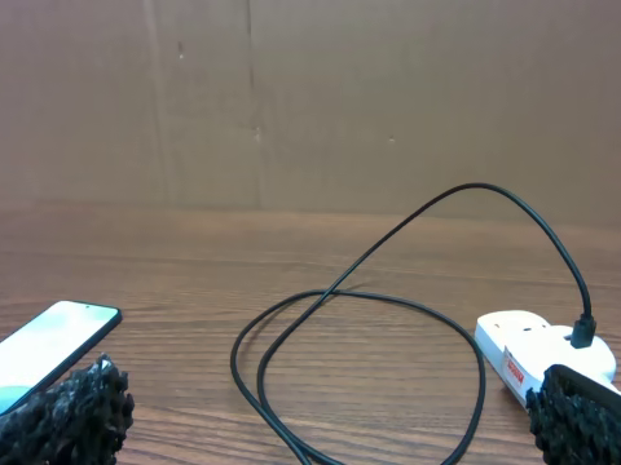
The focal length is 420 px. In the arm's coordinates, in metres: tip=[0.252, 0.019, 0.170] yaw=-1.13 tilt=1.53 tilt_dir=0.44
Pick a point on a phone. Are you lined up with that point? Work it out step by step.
Phone: pixel (17, 364)
Going straight down, the gripper lands: below the picture
Gap right in the picture ≈ -0.261 m
Gap up in the picture ≈ 0.183 m
Picture right, in the arm's axes = (cos(yaw), sin(yaw)) = (cos(-1.13), sin(-1.13)) = (0.427, -0.904)
Picture up, in the arm's axes = (-sin(yaw), cos(yaw)) = (0.904, 0.427)
Move = gap right * picture right + gap up * picture up = -0.261 * (0.427, -0.904) + 0.183 * (0.904, 0.427) = (0.054, 0.314) m
Goal = tip + move = (0.252, 0.019) + (0.054, 0.314) = (0.306, 0.333) m
Length of the move = sqrt(0.054^2 + 0.314^2) = 0.319 m
Lined up (within 0.02 m)? 0.319 >= 0.02, so no
